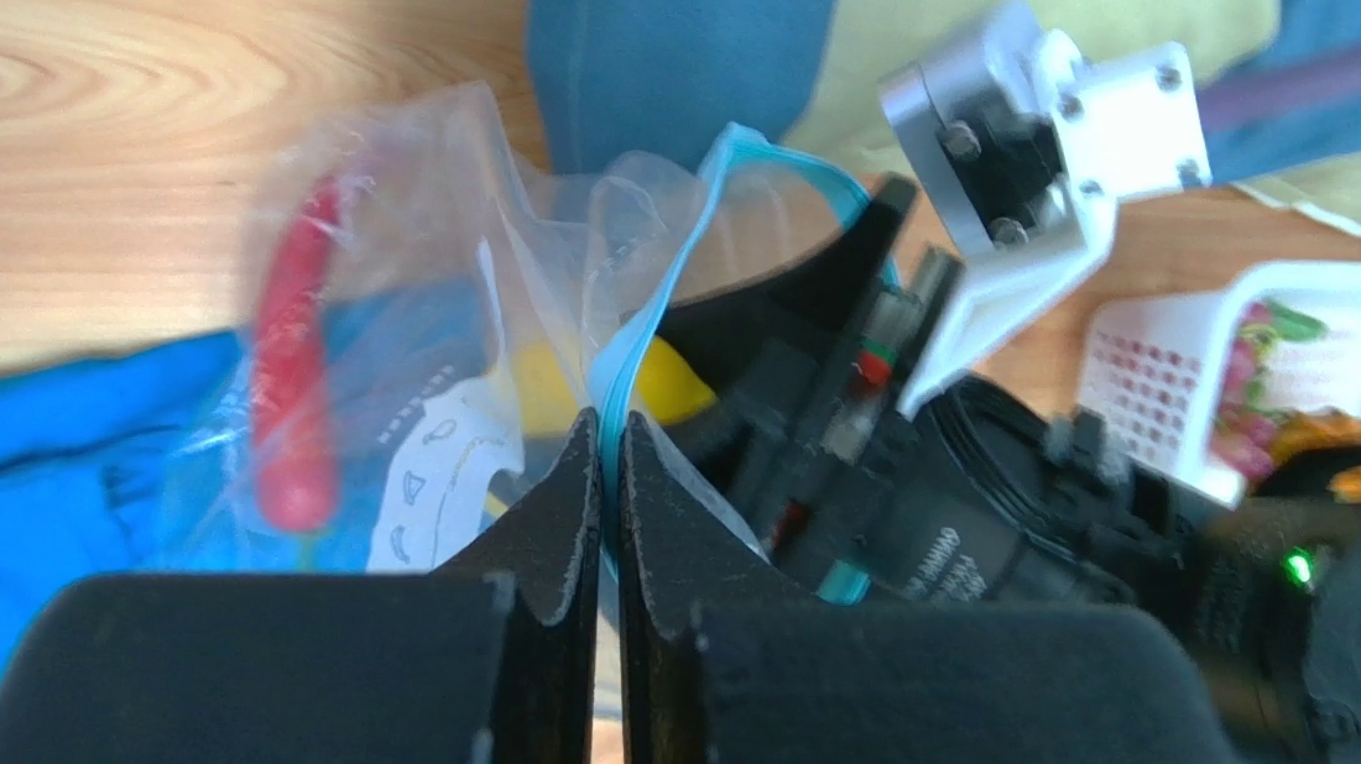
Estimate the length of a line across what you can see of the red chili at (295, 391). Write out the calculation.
True size ≈ 13.3 cm
Edge pixels: (293, 532), (299, 210)
Size in pixels = √((299 − 293)² + (532 − 210)²) = 322 px
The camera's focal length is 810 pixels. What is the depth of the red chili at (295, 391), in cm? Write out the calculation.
Depth = focal length × true size / size in pixels = 810 × 13.3 / 322 = 33.5 cm
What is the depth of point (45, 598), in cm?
31.4
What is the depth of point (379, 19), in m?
0.33
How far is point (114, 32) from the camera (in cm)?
29.9
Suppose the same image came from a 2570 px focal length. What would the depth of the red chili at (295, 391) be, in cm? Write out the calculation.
Depth = focal length × true size / size in pixels = 2570 × 13.3 / 322 = 106.2 cm
